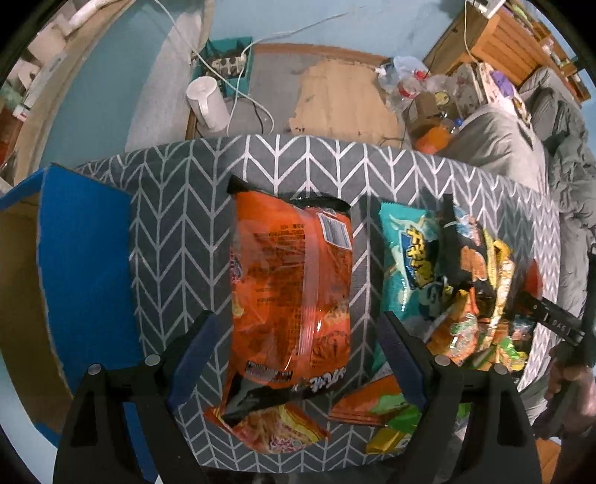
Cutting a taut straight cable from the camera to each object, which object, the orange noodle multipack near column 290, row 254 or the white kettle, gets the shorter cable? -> the orange noodle multipack
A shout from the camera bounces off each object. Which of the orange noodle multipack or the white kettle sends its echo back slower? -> the white kettle
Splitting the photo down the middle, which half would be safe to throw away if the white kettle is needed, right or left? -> right
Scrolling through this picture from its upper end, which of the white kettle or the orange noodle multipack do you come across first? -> the white kettle
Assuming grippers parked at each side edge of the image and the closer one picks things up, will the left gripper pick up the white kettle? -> yes
